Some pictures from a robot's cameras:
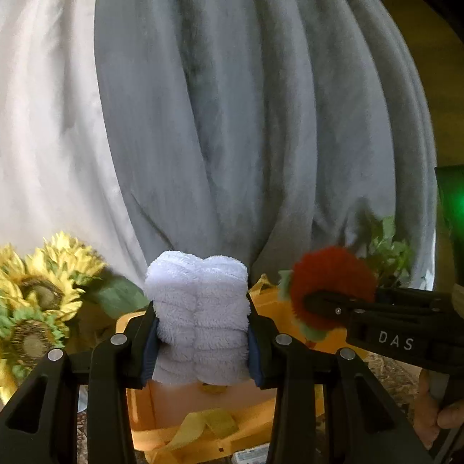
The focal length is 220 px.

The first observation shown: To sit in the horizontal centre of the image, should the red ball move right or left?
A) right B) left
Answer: B)
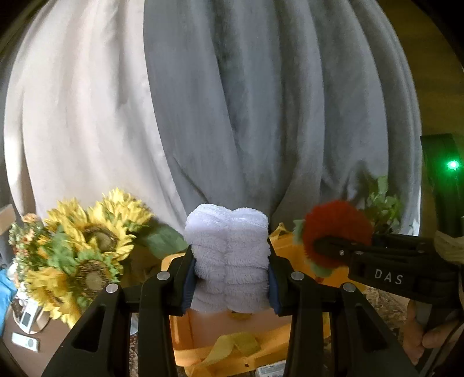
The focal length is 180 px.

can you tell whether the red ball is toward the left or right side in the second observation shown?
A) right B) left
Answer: A)
